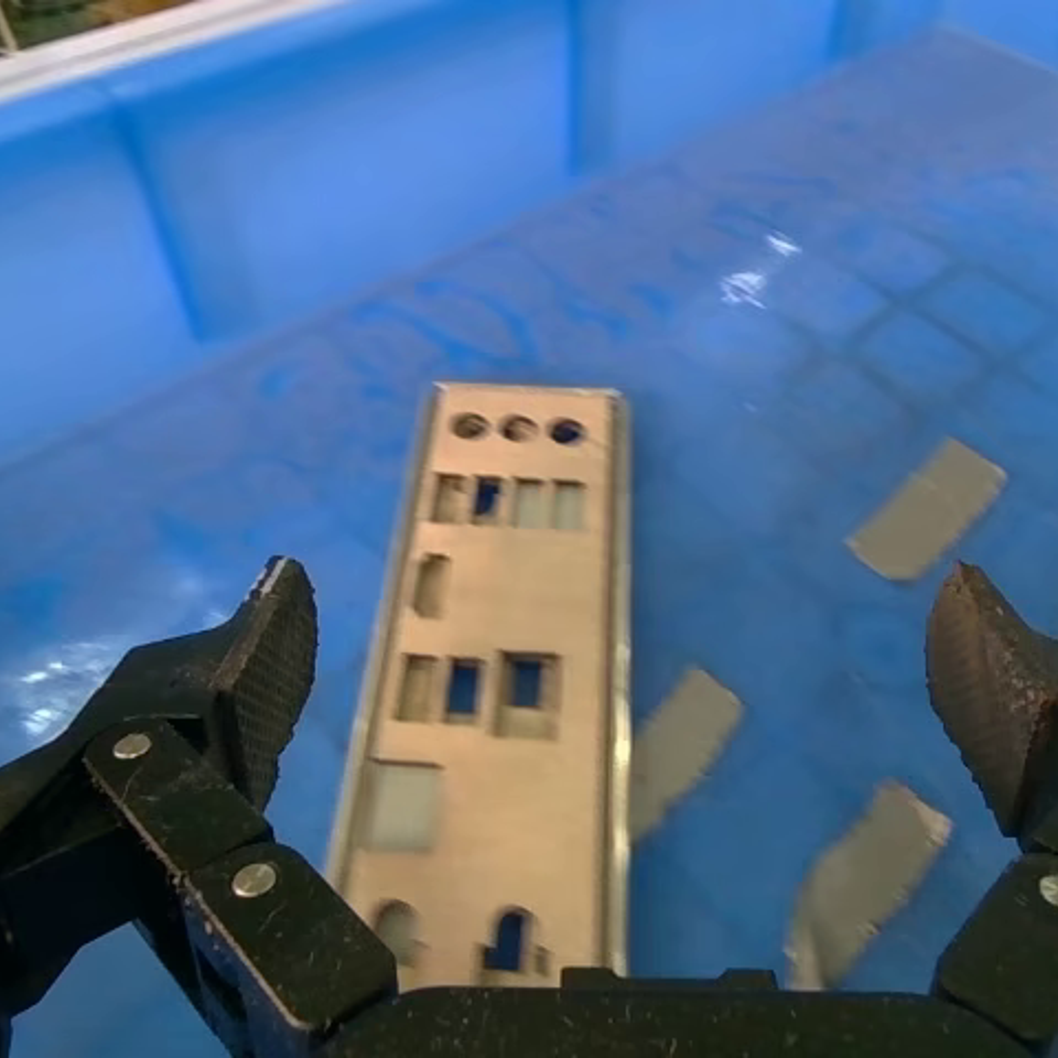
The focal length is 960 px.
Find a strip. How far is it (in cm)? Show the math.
Position in the image: (933, 508)
Edges: (902, 485), (957, 539)
Size in the image = sqrt((957 - 902)^2 + (539 - 485)^2) = 77 px
Physical size: about 1.7 cm
Distance from the camera = focal length * physical size / size in the image = 960 * 1.7 / 77 = 21.2 cm
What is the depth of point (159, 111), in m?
0.221
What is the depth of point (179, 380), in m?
0.263
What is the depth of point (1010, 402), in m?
0.234
